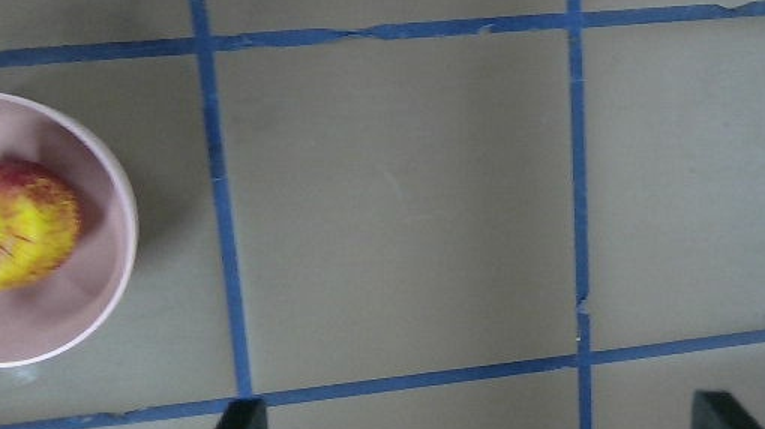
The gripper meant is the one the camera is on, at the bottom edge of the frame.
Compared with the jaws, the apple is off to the left.
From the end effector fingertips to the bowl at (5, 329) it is 0.350 metres.
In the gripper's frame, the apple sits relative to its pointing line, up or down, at 0.013 metres up.
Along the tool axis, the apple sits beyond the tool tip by 0.205 metres.
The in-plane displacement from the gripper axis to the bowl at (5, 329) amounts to 0.253 metres left and 0.060 metres down.
